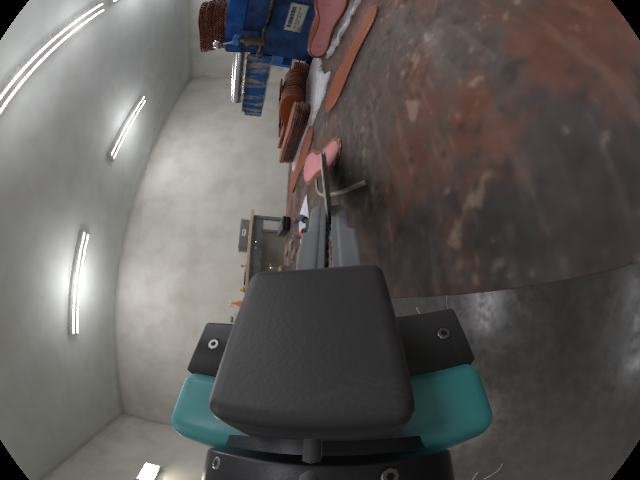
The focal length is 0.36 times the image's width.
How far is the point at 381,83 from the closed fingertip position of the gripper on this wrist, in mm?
187

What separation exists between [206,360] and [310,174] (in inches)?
18.55

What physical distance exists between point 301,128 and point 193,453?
3414mm

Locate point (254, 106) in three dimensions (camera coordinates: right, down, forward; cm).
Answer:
(-32.1, -65.4, 95.0)

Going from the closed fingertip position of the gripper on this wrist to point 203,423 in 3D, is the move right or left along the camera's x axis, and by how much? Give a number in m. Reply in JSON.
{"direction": "left", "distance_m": 0.035}

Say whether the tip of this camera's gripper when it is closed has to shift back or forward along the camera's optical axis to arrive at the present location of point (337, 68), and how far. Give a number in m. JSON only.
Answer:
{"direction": "forward", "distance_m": 0.217}

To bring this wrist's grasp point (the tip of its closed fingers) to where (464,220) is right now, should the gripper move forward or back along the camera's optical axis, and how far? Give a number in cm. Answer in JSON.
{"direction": "back", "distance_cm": 4.8}

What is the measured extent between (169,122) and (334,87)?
15.458 ft

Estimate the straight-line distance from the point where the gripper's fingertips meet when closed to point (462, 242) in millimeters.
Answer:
95

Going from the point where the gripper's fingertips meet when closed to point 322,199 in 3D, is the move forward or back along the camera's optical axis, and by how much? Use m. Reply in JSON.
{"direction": "forward", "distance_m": 0.239}

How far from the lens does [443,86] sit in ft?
0.421

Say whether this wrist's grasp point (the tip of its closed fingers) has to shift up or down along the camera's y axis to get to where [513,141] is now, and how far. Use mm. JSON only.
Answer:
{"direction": "up", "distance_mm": 35}

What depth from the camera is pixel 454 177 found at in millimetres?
127

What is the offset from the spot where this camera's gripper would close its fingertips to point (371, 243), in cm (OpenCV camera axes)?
(4.6, 2.1, 6.2)

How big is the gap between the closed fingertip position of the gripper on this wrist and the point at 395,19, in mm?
271

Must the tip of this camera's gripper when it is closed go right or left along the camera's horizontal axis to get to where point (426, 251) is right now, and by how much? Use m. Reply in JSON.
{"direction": "right", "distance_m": 0.070}

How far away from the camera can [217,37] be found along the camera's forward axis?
57.3 cm

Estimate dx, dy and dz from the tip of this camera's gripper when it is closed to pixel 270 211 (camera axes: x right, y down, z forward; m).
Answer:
(-0.793, -0.435, 3.365)

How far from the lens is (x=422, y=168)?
159 millimetres

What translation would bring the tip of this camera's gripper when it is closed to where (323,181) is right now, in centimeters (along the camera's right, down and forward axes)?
(-0.5, -2.1, -2.1)
